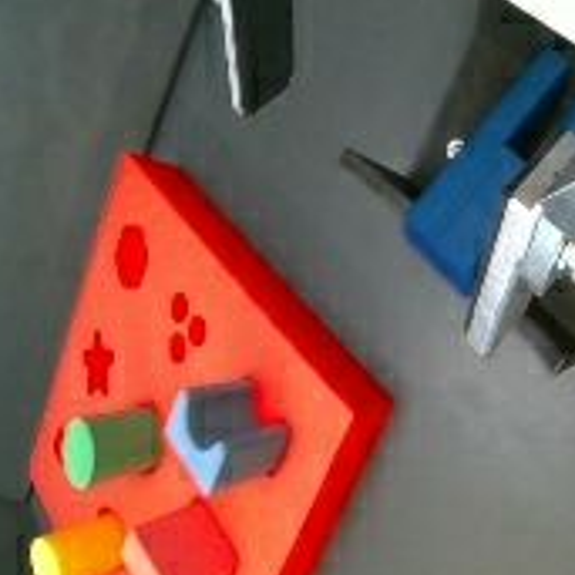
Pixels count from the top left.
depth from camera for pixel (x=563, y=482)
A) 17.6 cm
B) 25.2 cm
B) 25.2 cm
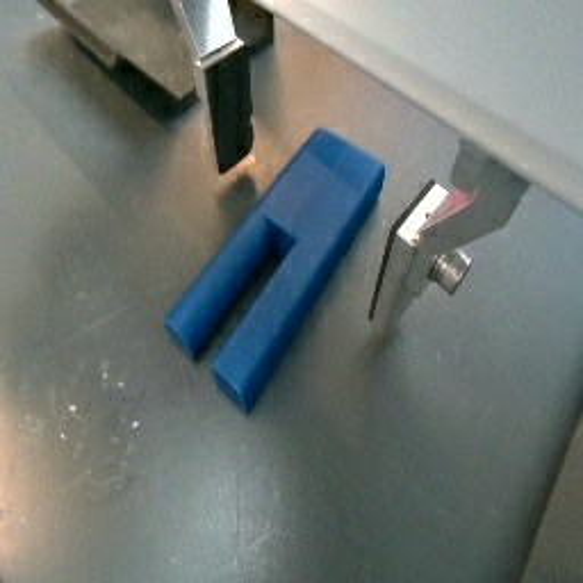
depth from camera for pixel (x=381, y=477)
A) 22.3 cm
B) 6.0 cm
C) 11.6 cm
C) 11.6 cm
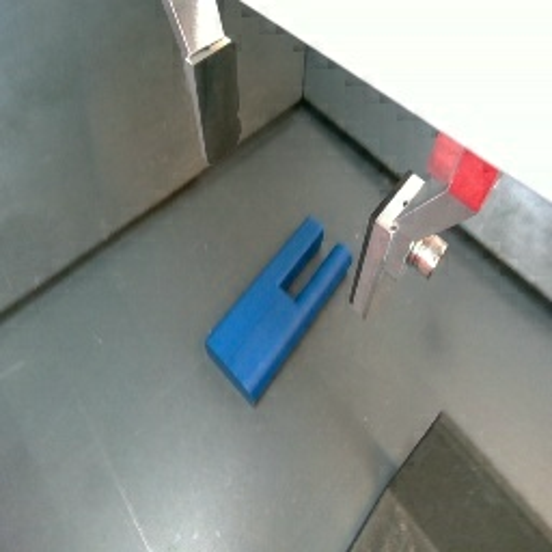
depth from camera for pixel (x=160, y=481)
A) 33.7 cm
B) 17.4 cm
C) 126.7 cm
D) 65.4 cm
B) 17.4 cm
